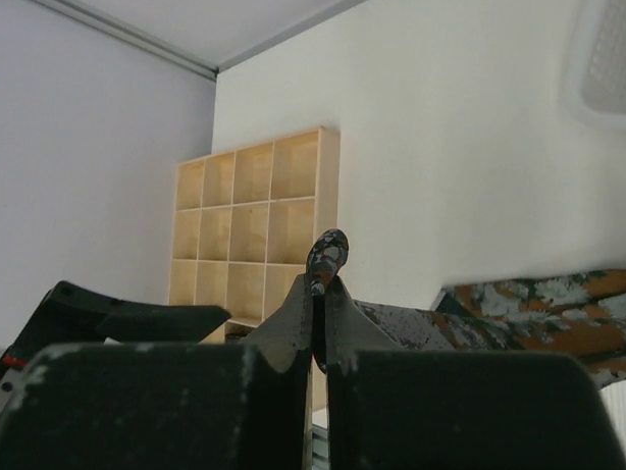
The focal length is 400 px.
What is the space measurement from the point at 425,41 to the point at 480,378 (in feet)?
2.179

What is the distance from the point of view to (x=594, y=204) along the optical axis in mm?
427

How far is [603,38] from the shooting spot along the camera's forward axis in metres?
0.364

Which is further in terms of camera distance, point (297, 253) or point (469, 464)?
point (297, 253)

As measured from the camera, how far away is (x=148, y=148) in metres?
0.854

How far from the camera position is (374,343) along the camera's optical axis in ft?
0.292

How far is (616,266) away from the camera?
0.408 m

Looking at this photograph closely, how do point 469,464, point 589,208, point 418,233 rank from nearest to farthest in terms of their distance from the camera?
point 469,464, point 589,208, point 418,233

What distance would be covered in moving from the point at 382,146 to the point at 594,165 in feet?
0.969

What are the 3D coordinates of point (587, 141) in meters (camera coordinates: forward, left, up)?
(0.437, -0.317, 0.108)

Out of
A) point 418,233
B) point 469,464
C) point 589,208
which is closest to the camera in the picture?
point 469,464

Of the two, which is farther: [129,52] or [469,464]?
[129,52]

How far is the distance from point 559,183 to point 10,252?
837mm

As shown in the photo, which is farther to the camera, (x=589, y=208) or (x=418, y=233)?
(x=418, y=233)

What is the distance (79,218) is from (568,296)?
80.1 cm

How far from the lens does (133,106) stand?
0.827 m

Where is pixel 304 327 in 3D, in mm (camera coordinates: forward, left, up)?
(103, 2, -24)

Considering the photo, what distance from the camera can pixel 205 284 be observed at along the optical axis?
2.640ft

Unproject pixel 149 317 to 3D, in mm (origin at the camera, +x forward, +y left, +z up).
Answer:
(300, 123, -62)

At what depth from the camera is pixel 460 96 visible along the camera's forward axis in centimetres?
54.9

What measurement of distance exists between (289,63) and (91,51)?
38.4 centimetres

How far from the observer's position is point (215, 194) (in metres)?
0.836

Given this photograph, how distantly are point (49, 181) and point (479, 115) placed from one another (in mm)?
730
